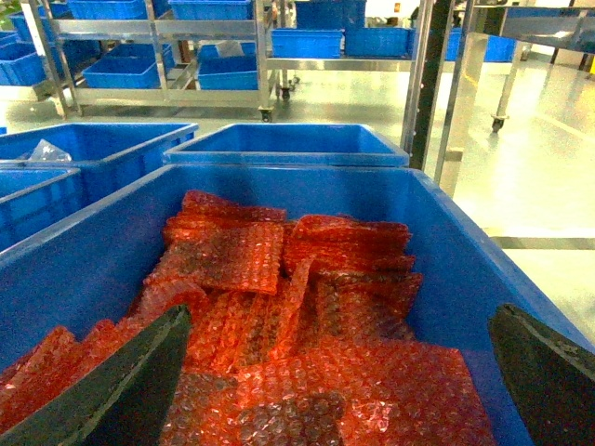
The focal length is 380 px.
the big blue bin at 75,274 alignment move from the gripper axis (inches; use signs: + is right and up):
-7.7, -4.4
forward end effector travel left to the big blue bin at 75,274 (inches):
6.5
